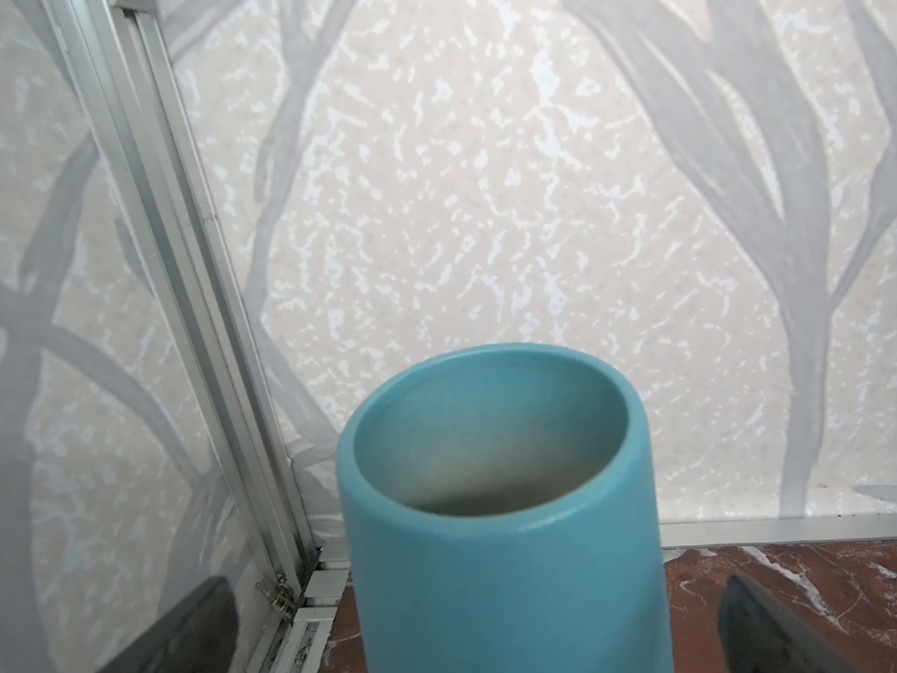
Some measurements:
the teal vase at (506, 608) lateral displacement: right 6 mm
